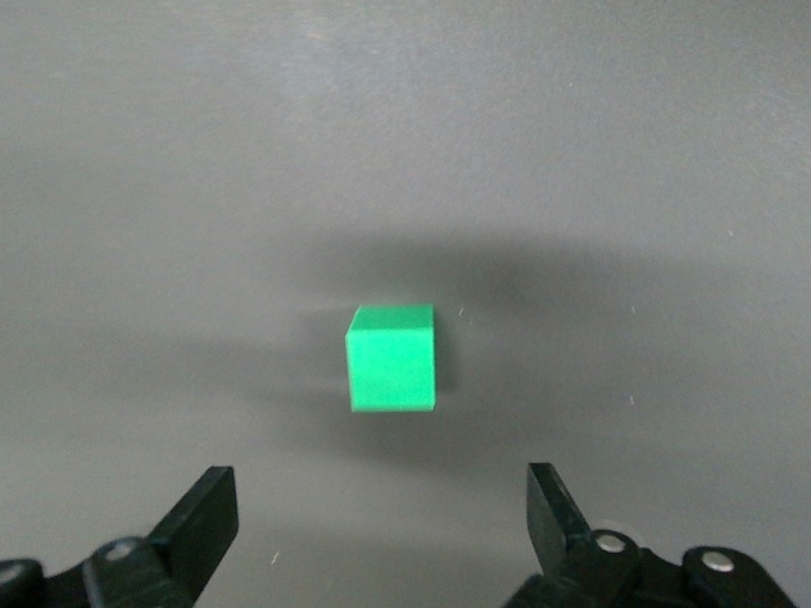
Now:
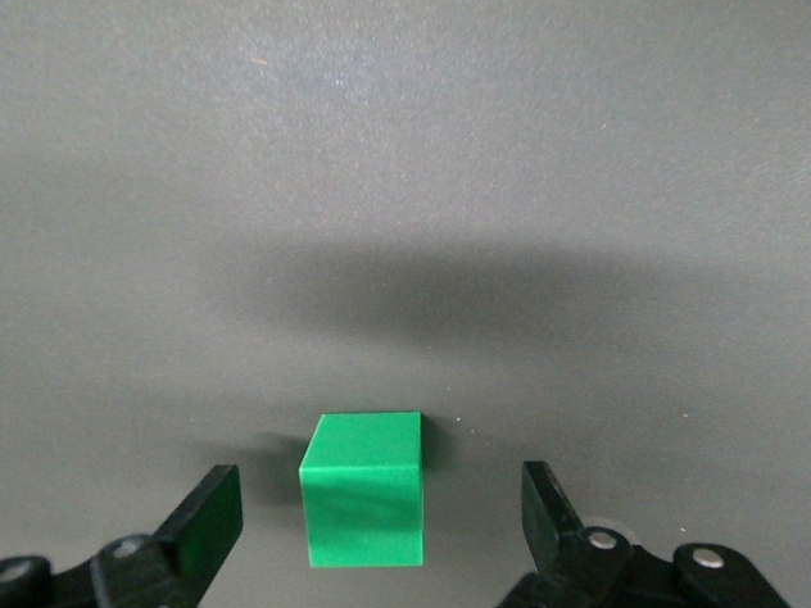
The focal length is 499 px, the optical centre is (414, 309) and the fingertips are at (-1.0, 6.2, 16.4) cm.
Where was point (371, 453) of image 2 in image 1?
[398, 323]
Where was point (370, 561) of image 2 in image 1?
[395, 402]
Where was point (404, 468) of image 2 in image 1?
[423, 333]
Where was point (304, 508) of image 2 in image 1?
[349, 361]
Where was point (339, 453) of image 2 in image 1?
[375, 323]
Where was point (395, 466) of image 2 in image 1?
[416, 330]
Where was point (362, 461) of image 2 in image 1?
[391, 326]
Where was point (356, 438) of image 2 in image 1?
[386, 316]
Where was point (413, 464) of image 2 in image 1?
[429, 331]
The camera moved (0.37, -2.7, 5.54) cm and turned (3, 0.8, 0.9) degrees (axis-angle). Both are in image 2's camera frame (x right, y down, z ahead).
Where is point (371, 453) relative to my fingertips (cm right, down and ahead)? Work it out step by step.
Same point in image 1: (398, 323)
Lens distortion: small
With the camera's turn undone = (398, 323) rotated by (-3, -0.8, -0.9) degrees = (391, 350)
Shift in y = 350 - 453 = -103 px
Pixels from centre = 350 - 309 = 41 px
Depth = (focal length * move down - pixels from centre * move ahead) / shift = (499 * (-2.7) - 41 * 5.54) / (-103) = (-1347.3 - 227.14) / (-103) = -1574.44 / (-103) = 15.3 cm
Right of the camera = (x - centre x) * depth / focal length = (371 - 414) * 15.3 / 499 = -1.3 cm
Down from the camera = (y - centre y) * depth / focal length = (453 - 309) * 15.3 / 499 = 4.4 cm
From the fingertips = (right, down, depth) - fingertips = (-1.3, 4.4, 15.3) - (-1.0, 6.2, 16.4) = (-0.3, -1.8, -1.1) cm
Is that point where the fingertips would close? no
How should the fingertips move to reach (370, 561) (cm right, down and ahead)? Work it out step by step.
Same point in image 1: (395, 402)
Lens distortion: small
With the camera's turn undone = (395, 402) rotated by (-3, -0.8, -0.9) degrees = (389, 430)
Shift in y = 430 - 561 = -131 px
Pixels from centre = 430 - 309 = 121 px
Depth = (focal length * move down - pixels from centre * move ahead) / shift = (499 * (-2.7) - 121 * 5.54) / (-131) = (-1347.3 - 670.34) / (-131) = -2017.64 / (-131) = 15.4 cm
Right of the camera = (x - centre x) * depth / focal length = (370 - 414) * 15.4 / 499 = -1.4 cm
Down from the camera = (y - centre y) * depth / focal length = (561 - 309) * 15.4 / 499 = 7.8 cm
From the fingertips = (right, down, depth) - fingertips = (-1.4, 7.8, 15.4) - (-1.0, 6.2, 16.4) = (-0.4, 1.6, -1.0) cm
Is that point where the fingertips would close? maybe
